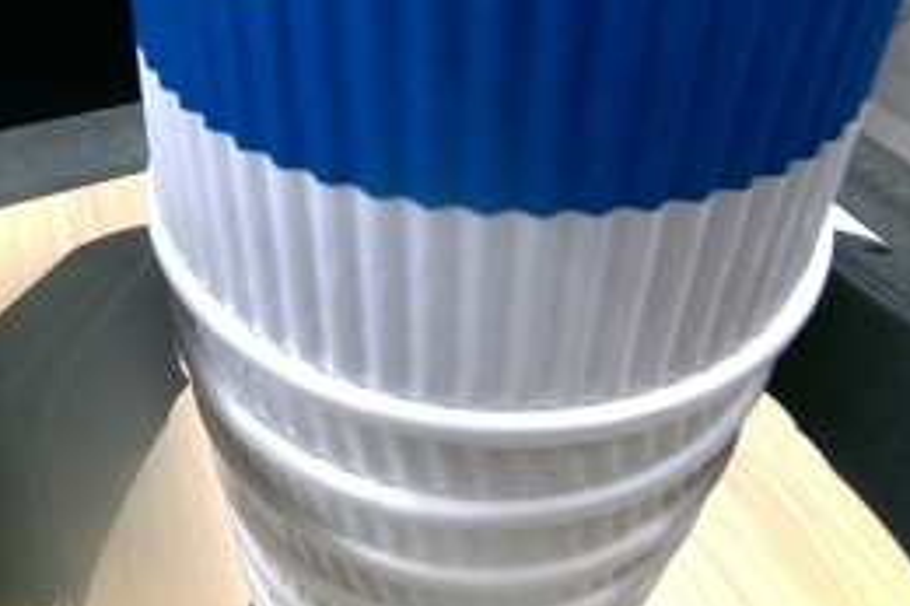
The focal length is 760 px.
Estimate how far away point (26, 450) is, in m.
0.063
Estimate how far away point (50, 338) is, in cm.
6.8
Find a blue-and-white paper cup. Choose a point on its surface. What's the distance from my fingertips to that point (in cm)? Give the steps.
Where the fingertips would meet: pixel (462, 264), depth ≈ 11.2 cm
Blue-and-white paper cup: pixel (512, 15), depth ≈ 4.2 cm
Ahead = object depth - fingertip depth = 4.2 - 11.2 = -7.0 cm
Right of the fingertips ≈ -0.3 cm
Down from the fingertips ≈ -1.8 cm
Straight-line distance = sqrt(ahead^2 + right^2 + down^2) = sqrt((-7.0)^2 + (-0.3)^2 + (-1.8)^2) = 7.2 cm
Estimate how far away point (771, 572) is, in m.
0.316
